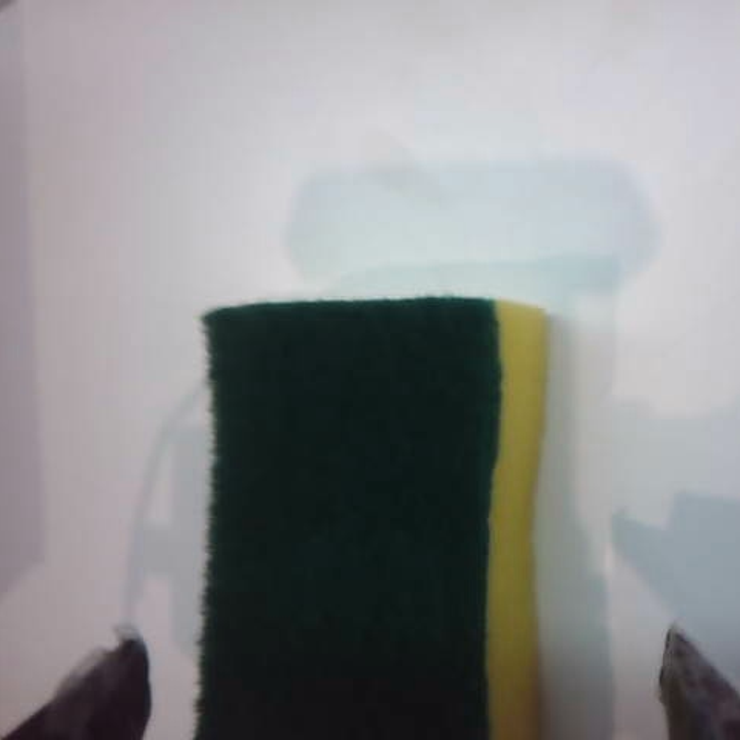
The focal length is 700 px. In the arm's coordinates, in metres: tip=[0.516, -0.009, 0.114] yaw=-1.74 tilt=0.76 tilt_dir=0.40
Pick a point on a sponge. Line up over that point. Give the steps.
Sponge: at (356, 517)
Going straight down, the gripper lands at: (574, 557)
Gap right in the image ≈ -0.037 m
Gap up in the image ≈ 0.010 m
Image right, in the arm's axes = (cos(yaw), sin(yaw)) = (cos(-1.74), sin(-1.74)) = (-0.168, -0.986)
Image up, in the arm's axes = (-sin(yaw), cos(yaw)) = (0.986, -0.168)
Move = gap right · image right + gap up · image up = -0.037 · (-0.168, -0.986) + 0.010 · (0.986, -0.168) = (0.016, 0.035) m
New position = tip + move = (0.516, -0.009) + (0.016, 0.035) = (0.532, 0.026) m
Distance to move = √(0.016² + 0.035²) = 0.038 m
Lined up before moving (within 0.02 m)? 0.038 ≥ 0.02, so no
